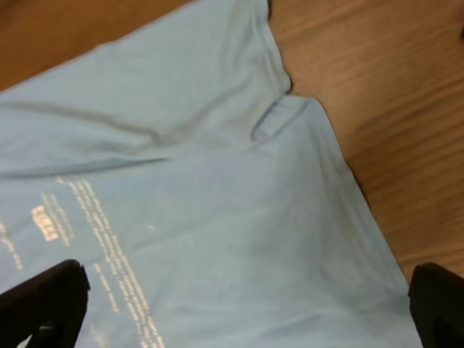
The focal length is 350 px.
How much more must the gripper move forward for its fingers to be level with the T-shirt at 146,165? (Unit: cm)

23.6cm along the approach axis.

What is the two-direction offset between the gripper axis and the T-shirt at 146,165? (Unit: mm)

The sideways and vertical offset from the gripper's axis to the T-shirt at 146,165 is 101mm to the left and 85mm down.

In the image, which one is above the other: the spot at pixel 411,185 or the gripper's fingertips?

The spot at pixel 411,185 appears above the gripper's fingertips in the image.

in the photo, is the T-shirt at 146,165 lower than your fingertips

No.

